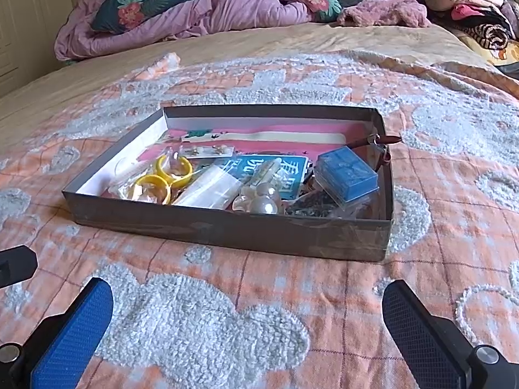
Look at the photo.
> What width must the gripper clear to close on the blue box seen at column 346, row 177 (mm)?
It's about 44 millimetres across.
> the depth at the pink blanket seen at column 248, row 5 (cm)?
The camera is 139.7 centimetres from the pink blanket seen at column 248, row 5.
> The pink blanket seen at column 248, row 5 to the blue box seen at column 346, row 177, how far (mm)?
Looks like 1443 millimetres.
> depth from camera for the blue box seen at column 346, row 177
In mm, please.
Close to 232 millimetres.
